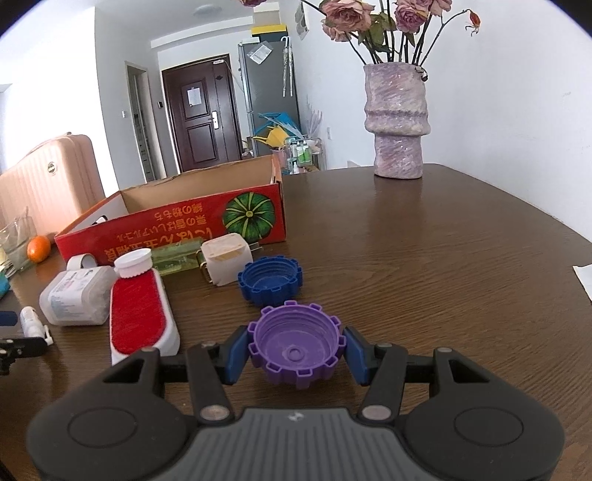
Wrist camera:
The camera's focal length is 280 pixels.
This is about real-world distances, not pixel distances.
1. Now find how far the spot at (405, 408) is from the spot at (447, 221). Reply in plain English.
The estimated distance from the spot at (405, 408) to the spot at (447, 221) is 28.0 centimetres.
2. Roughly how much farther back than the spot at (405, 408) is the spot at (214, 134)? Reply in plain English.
The camera's distance to the spot at (214, 134) is greater than its distance to the spot at (405, 408) by 401.3 centimetres.
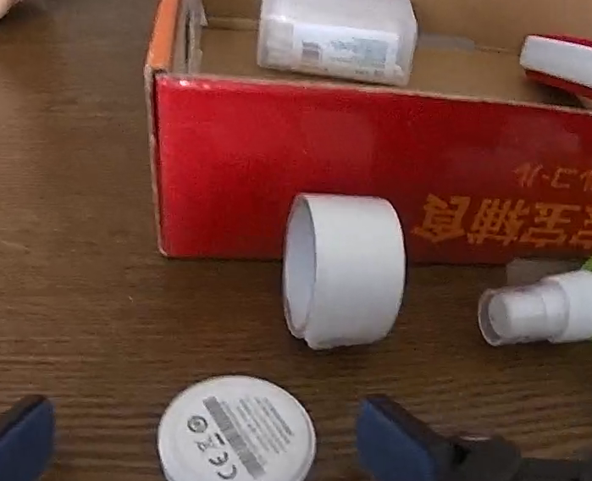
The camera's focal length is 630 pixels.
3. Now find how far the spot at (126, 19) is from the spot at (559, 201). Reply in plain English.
The estimated distance from the spot at (126, 19) to the spot at (559, 201) is 30.5 centimetres.
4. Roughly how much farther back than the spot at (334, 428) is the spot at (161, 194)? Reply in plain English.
The camera's distance to the spot at (161, 194) is greater than its distance to the spot at (334, 428) by 2.7 centimetres.
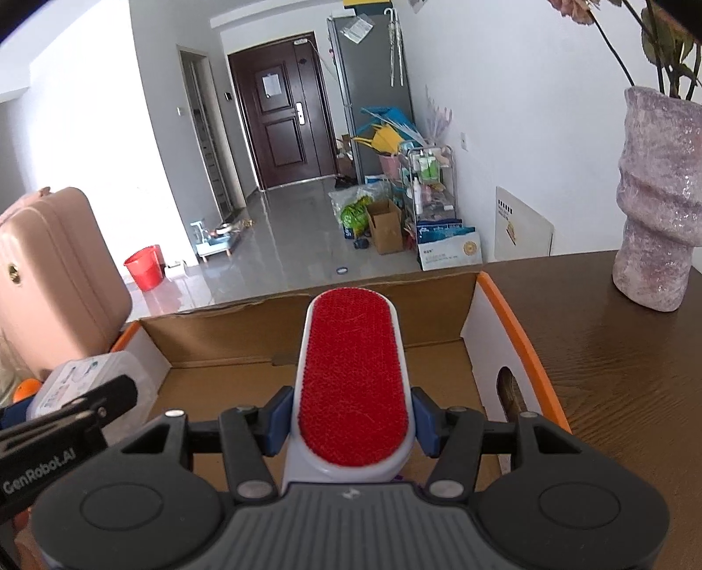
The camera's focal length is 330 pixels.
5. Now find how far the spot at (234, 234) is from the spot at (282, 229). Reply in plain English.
The estimated distance from the spot at (234, 234) to the spot at (282, 229) is 45.3 centimetres.
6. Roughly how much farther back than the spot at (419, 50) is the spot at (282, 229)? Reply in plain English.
The camera's distance to the spot at (282, 229) is greater than its distance to the spot at (419, 50) by 130.0 centimetres.
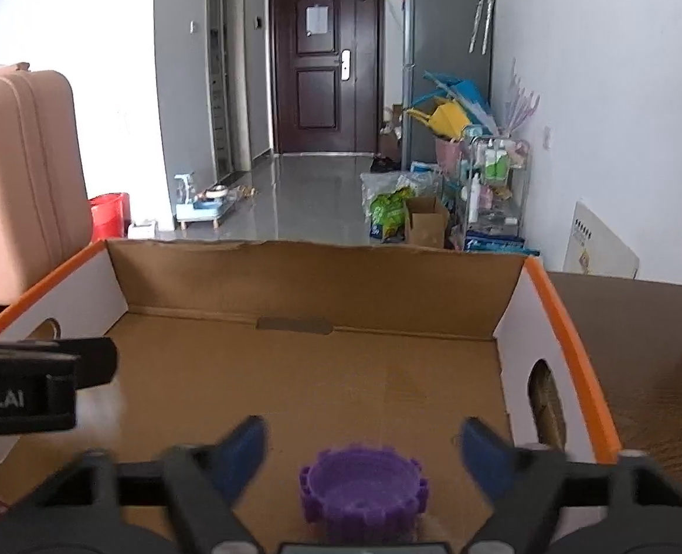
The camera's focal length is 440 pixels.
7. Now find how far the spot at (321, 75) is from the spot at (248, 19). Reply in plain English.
The estimated distance from the spot at (321, 75) to the spot at (248, 19) is 100.3 centimetres.
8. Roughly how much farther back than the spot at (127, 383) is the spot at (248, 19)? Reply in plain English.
The camera's distance to the spot at (248, 19) is greater than its distance to the spot at (127, 383) by 325.5 centimetres.
